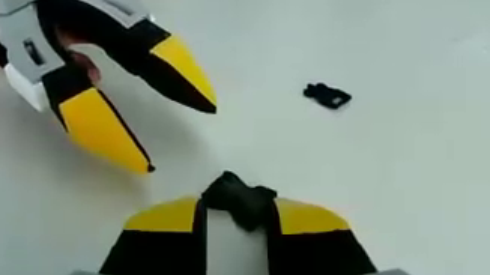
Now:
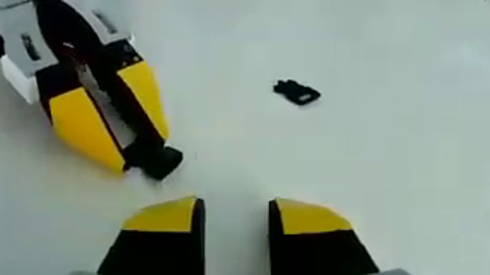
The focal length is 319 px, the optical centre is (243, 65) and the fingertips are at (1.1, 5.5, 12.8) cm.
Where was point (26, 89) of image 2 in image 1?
[33, 96]
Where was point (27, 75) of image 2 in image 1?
[33, 82]
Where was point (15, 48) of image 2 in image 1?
[19, 56]
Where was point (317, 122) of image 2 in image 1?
[342, 125]
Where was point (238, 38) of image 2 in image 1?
[255, 42]
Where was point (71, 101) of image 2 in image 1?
[83, 103]
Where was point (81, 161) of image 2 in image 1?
[98, 169]
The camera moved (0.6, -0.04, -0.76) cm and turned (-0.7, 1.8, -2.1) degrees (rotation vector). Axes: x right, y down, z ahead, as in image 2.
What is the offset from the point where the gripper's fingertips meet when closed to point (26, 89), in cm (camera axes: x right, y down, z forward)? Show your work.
Same point in image 1: (33, 96)
Lens distortion: too large to triangulate
Estimated depth ≈ 14.5 cm
Right of the camera ≈ -12.0 cm
Down from the camera ≈ 1.3 cm
From the fingertips = (right, down, depth) − fingertips = (-12.0, 1.3, 14.5) − (1.1, 5.5, 12.8) = (-13.1, -4.2, 1.7) cm
If I closed now, would that point be between the fingertips? no
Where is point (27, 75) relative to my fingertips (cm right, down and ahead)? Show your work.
Same point in image 1: (33, 82)
Lens distortion: too large to triangulate
Estimated depth ≈ 14.6 cm
Right of the camera ≈ -11.9 cm
Down from the camera ≈ 0.6 cm
From the fingertips = (right, down, depth) − fingertips = (-11.9, 0.6, 14.6) − (1.1, 5.5, 12.8) = (-13.0, -4.9, 1.8) cm
If I closed now, would that point be between the fingertips? no
